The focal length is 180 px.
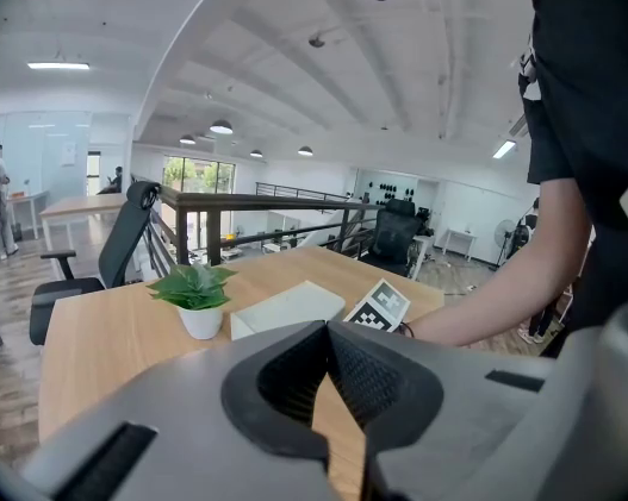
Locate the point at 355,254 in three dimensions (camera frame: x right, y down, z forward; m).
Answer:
(0.491, 0.046, 2.090)

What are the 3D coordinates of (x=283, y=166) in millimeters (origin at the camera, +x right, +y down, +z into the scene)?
(-1126, -2970, 5920)

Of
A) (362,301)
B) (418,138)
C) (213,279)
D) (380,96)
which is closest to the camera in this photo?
(362,301)

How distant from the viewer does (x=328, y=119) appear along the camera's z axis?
4.63 metres

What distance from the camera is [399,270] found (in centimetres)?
174.6

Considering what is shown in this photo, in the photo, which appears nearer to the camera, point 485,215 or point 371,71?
point 371,71

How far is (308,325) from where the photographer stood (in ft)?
0.34

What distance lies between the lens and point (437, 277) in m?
2.75

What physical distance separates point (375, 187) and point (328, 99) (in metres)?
2.89

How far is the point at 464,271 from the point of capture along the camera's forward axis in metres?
3.13

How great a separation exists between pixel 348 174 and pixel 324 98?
7.541 ft

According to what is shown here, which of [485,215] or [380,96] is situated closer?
[380,96]

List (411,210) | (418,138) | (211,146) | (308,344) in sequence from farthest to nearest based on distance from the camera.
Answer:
(211,146) > (418,138) > (411,210) > (308,344)

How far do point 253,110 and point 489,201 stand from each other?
7.00 meters

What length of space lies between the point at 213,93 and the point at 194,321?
5.31 m

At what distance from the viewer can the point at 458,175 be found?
3771mm

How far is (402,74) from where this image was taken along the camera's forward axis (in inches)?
83.91

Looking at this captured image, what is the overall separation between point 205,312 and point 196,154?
21.395 feet

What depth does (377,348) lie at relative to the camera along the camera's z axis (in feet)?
0.25

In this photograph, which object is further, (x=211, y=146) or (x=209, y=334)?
(x=211, y=146)

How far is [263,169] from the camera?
19.919ft

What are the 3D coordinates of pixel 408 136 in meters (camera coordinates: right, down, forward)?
(2.698, -3.293, 4.195)

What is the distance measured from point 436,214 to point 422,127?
2.47m
